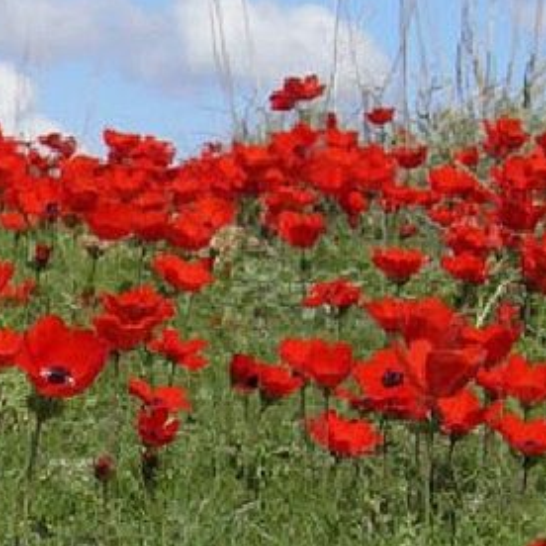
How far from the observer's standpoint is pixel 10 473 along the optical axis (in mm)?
6632

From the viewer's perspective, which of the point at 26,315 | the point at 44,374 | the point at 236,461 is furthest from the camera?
the point at 26,315

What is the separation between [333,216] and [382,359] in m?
5.29

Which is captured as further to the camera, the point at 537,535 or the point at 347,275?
the point at 347,275

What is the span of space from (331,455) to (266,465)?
21 cm

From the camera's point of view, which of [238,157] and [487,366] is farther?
[238,157]

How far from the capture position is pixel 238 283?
963 centimetres

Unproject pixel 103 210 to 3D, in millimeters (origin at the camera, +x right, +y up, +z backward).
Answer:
(-585, 216, -7727)

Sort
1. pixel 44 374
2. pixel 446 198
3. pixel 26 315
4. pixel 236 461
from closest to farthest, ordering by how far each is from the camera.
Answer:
1. pixel 44 374
2. pixel 236 461
3. pixel 26 315
4. pixel 446 198

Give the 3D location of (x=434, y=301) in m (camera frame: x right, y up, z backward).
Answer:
(0.41, -0.07, -5.71)

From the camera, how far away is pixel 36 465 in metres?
6.72

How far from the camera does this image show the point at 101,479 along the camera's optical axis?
608 cm

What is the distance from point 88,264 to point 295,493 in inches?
144

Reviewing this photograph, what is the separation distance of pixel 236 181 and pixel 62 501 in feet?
10.2

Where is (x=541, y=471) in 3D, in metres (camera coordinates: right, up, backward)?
(0.81, -0.60, -6.78)

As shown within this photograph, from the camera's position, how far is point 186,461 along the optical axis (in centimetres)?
661

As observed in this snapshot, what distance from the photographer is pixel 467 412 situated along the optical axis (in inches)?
220

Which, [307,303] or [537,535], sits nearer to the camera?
[537,535]

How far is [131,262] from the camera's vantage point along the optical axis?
995cm

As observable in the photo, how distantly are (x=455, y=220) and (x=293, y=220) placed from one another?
163 cm

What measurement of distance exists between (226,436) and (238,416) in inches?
16.0

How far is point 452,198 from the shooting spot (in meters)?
10.4

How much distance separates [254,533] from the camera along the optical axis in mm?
6010
